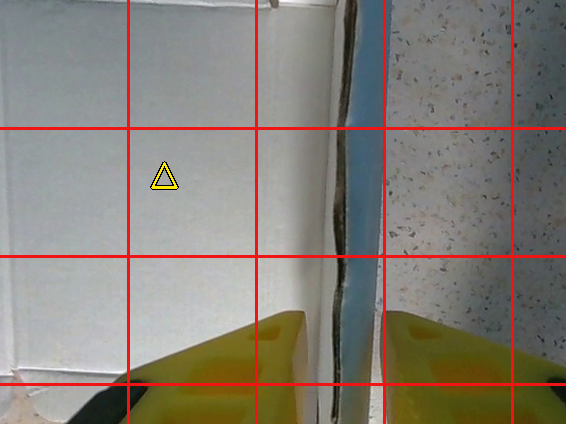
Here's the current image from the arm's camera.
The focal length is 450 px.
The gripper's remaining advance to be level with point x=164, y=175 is 13 centimetres.
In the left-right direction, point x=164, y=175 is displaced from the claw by 9 centimetres to the left.
